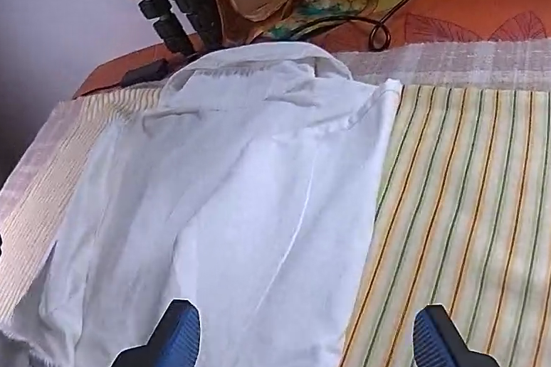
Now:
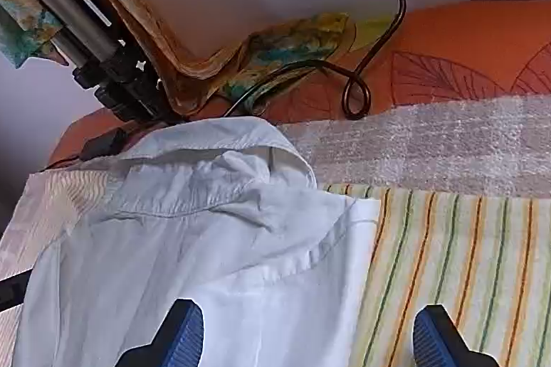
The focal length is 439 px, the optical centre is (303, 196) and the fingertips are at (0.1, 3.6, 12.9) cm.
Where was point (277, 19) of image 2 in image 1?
out of view
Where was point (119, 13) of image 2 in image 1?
out of view
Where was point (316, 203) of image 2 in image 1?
[355, 89]
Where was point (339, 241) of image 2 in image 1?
[375, 104]
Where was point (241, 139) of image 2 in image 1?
[293, 53]
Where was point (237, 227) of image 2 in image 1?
[291, 108]
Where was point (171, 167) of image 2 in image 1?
[225, 76]
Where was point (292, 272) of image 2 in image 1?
[336, 129]
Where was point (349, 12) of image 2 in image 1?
out of view
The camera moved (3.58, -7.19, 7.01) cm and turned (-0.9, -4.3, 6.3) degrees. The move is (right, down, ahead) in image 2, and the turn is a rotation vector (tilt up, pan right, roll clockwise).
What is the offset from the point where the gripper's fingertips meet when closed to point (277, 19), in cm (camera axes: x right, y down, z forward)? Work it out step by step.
Same point in image 1: out of view, so can't triangulate
Depth by eye ≈ 27.1 cm
Right of the camera ≈ -1.7 cm
Down from the camera ≈ -11.6 cm
Offset = (right, down, depth) - fingertips = (-1.7, -11.6, 27.1) - (0.1, 3.6, 12.9) = (-1.8, -15.2, 14.2) cm
Between the fingers? no
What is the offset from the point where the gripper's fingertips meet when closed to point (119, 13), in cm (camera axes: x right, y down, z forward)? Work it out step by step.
Same point in image 1: out of view, so can't triangulate
Depth by eye ≈ 24.4 cm
Right of the camera ≈ -11.7 cm
Down from the camera ≈ -11.6 cm
Offset = (right, down, depth) - fingertips = (-11.7, -11.6, 24.4) - (0.1, 3.6, 12.9) = (-11.8, -15.2, 11.5) cm
Between the fingers? no
